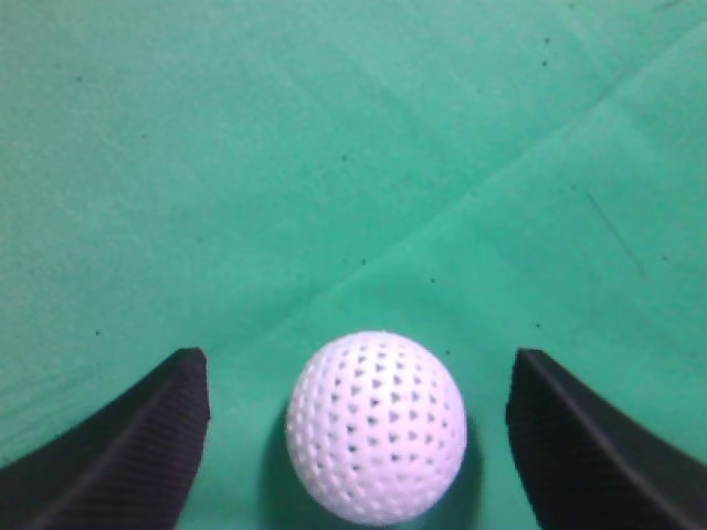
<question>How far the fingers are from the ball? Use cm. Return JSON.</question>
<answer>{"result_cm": 1.6}</answer>
